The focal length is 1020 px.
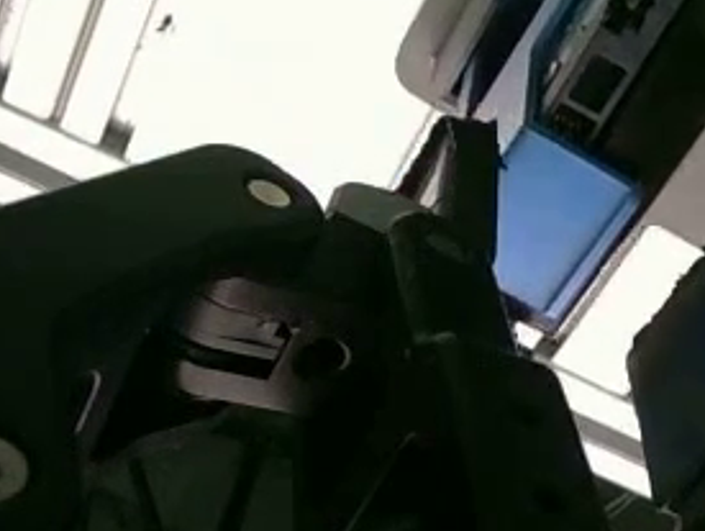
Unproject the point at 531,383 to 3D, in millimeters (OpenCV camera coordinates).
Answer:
(16, 11, 90)

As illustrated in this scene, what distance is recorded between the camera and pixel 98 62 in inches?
12.94

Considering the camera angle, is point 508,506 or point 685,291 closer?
point 508,506

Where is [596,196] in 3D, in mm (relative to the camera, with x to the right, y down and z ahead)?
(37, -11, 152)

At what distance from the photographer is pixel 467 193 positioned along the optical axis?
12.6 centimetres

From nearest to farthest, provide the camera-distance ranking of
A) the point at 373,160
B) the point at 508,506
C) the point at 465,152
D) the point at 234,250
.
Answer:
the point at 508,506
the point at 234,250
the point at 465,152
the point at 373,160

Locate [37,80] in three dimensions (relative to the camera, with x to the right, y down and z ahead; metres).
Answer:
(-0.096, -0.057, 0.334)

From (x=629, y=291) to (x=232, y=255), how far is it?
0.263 m

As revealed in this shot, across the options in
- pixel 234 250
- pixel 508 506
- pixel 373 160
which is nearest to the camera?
pixel 508 506

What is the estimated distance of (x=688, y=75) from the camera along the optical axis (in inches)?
5.70

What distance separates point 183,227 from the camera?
0.320 feet

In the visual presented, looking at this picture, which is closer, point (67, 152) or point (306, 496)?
point (306, 496)

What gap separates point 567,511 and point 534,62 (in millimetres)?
106

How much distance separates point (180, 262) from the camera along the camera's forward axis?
3.71 inches

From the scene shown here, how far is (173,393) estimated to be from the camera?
4.11 inches

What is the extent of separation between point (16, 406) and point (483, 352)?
0.039 metres

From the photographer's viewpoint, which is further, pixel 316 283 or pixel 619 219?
pixel 619 219

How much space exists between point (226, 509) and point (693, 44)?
1263 mm

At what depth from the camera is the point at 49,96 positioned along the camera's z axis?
13.24 inches

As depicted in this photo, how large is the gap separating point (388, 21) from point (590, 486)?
0.797 feet

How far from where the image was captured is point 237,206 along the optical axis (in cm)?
10.4

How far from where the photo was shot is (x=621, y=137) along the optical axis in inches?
5.94

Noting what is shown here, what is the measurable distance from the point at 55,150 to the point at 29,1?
0.047 m
